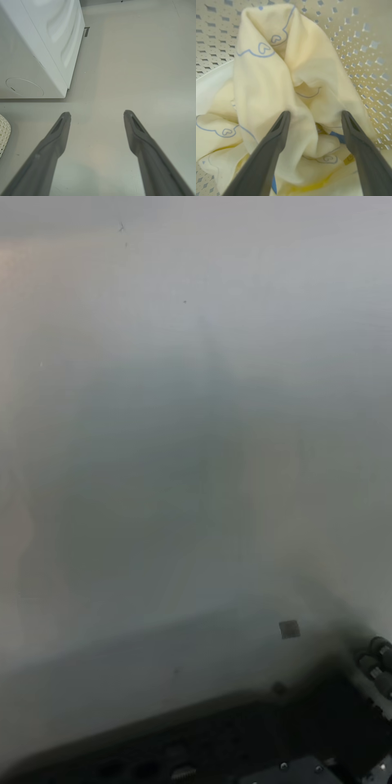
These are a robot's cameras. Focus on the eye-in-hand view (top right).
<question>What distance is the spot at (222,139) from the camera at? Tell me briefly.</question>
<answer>Along the camera's viewing axis, the spot at (222,139) is 16.0 centimeters out.</answer>
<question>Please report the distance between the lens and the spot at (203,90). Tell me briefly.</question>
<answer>From the lens, the spot at (203,90) is about 20.9 centimeters away.</answer>
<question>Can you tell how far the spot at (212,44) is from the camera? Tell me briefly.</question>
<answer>The distance between the lens and the spot at (212,44) is 14.6 centimeters.</answer>
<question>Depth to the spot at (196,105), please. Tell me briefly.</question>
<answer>The depth of the spot at (196,105) is 21.2 centimeters.</answer>
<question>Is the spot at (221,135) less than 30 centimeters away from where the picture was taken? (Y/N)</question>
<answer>Y</answer>
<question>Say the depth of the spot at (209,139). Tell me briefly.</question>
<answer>Seen from the camera, the spot at (209,139) lies at a depth of 15.8 centimeters.</answer>
